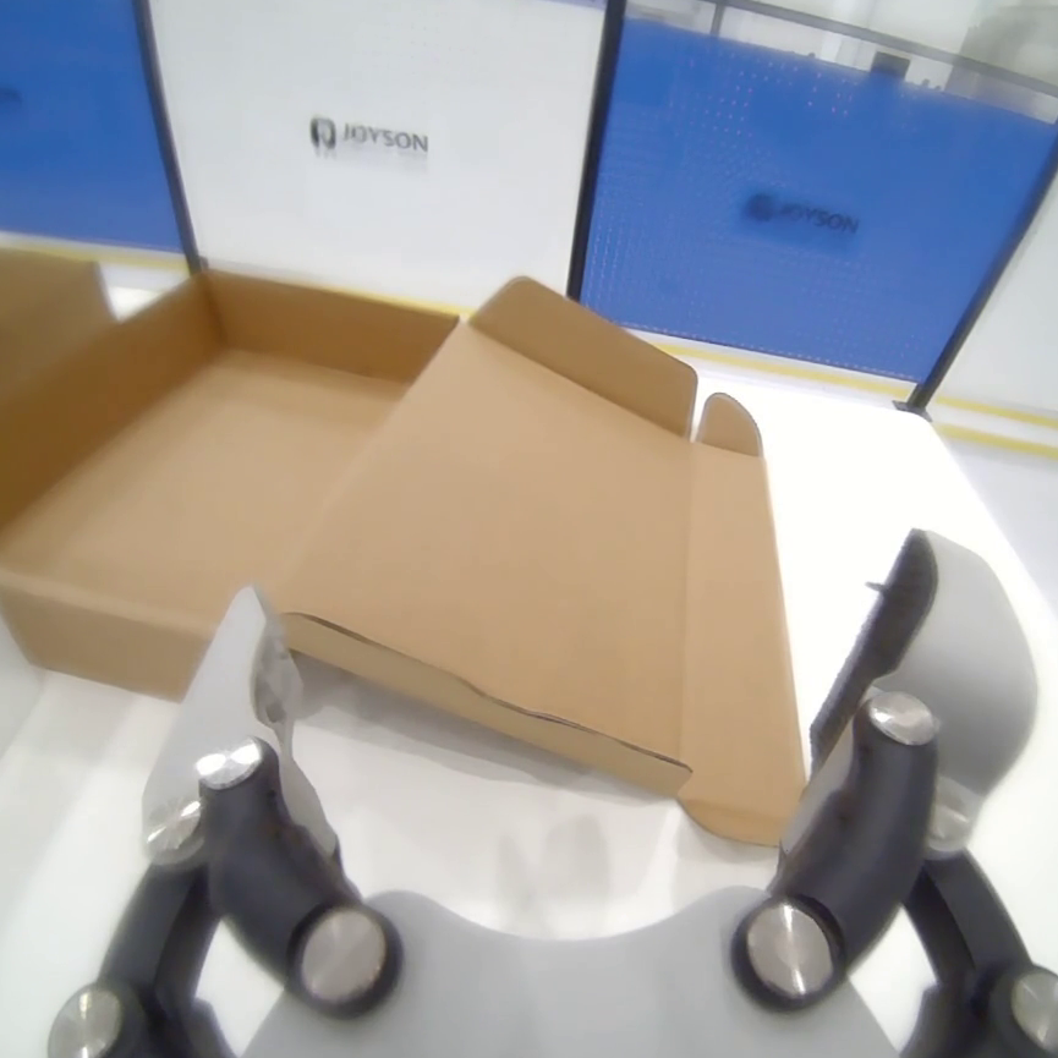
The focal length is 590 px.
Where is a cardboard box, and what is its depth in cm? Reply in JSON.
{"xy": [506, 532], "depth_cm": 32.4}
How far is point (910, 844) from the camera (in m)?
0.068
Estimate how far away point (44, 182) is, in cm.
211.4
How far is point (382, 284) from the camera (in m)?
2.343
